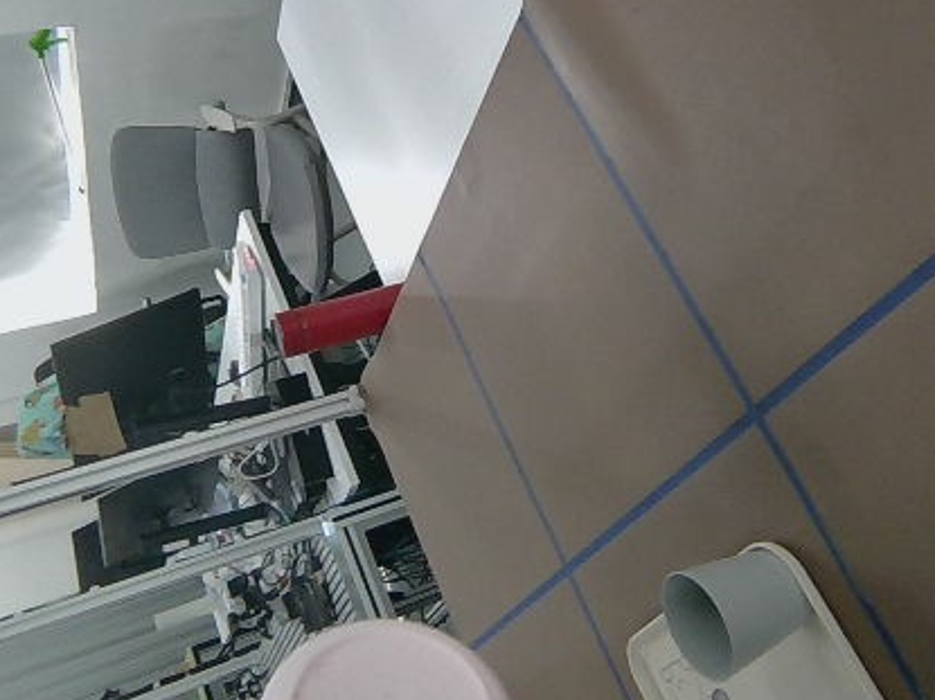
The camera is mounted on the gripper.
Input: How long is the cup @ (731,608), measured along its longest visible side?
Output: About 0.097 meters
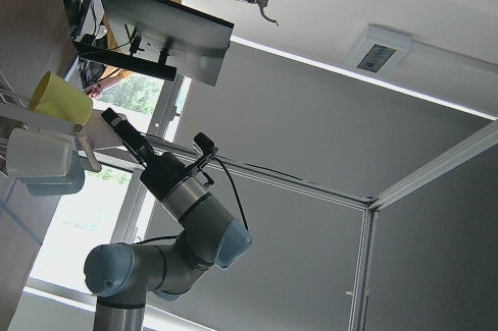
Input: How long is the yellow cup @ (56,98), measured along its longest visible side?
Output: About 0.091 meters
